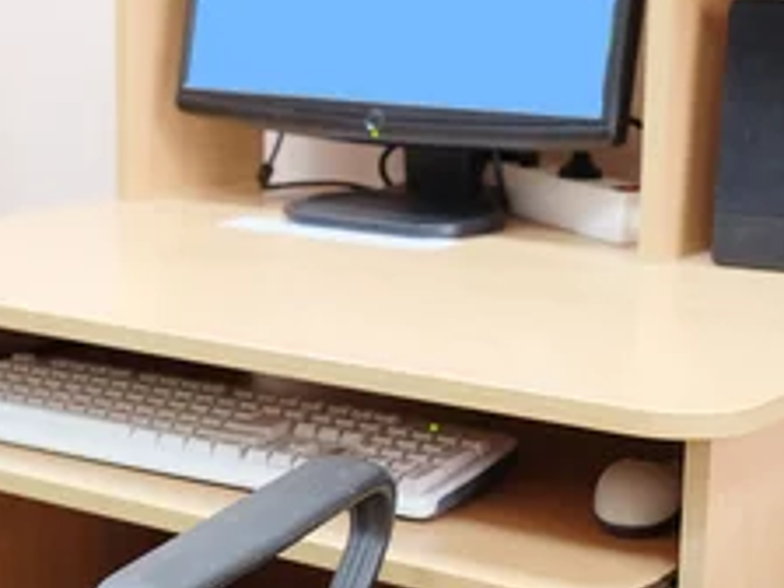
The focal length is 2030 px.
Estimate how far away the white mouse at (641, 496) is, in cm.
140.3
